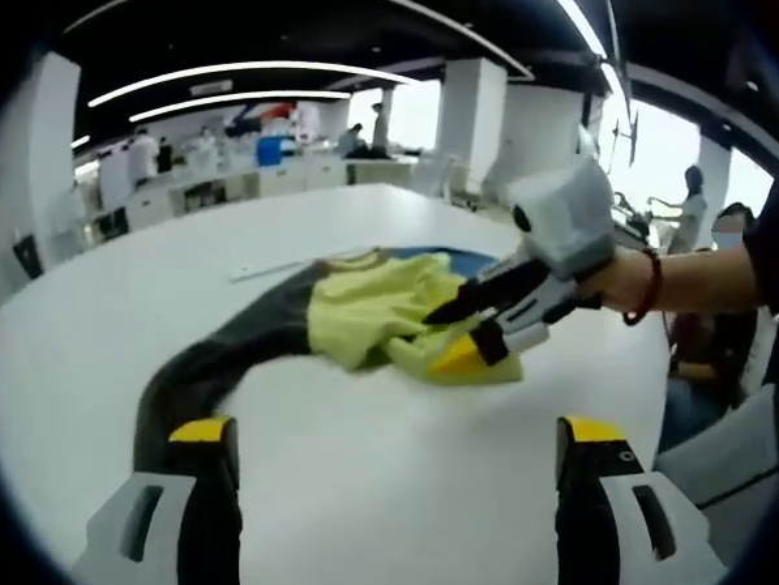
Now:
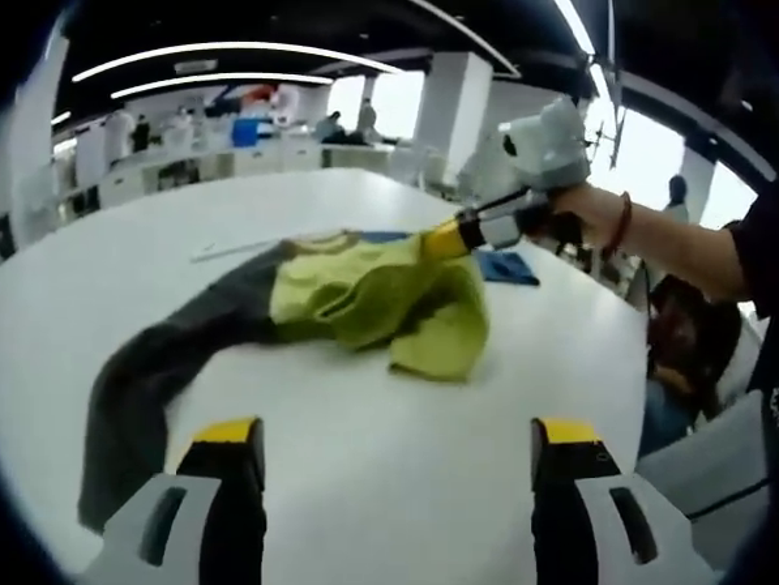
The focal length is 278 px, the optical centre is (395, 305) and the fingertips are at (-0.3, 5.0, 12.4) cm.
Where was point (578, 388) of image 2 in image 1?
[603, 388]
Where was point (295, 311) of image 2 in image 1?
[332, 326]
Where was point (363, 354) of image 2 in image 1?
[398, 364]
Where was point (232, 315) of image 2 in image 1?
[275, 331]
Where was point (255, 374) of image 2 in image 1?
[292, 384]
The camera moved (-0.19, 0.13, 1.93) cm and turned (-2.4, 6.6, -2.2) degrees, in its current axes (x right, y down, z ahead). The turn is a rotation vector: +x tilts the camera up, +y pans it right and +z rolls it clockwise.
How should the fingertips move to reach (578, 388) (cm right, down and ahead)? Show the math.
Same point in image 1: (603, 388)
Lens distortion: too large to triangulate
Estimated depth ≈ 26.2 cm
Right of the camera ≈ 21.3 cm
Down from the camera ≈ 9.7 cm
Offset = (right, down, depth) − fingertips = (21.3, 9.7, 26.2) − (-0.3, 5.0, 12.4) = (21.6, 4.7, 13.8) cm
Between the fingers? no
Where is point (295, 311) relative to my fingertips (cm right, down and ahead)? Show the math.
Same point in image 1: (332, 326)
Lens distortion: small
Without the rotation = (332, 326) rotated by (2.4, -6.6, 2.2) degrees = (297, 312)
Parallax in x = 297 − 295 = 2 px, too small to triangulate
Estimated depth ≈ 24.6 cm
Right of the camera ≈ -9.3 cm
Down from the camera ≈ 0.6 cm
Offset = (right, down, depth) − fingertips = (-9.3, 0.6, 24.6) − (-0.3, 5.0, 12.4) = (-9.0, -4.4, 12.2) cm
Between the fingers? no
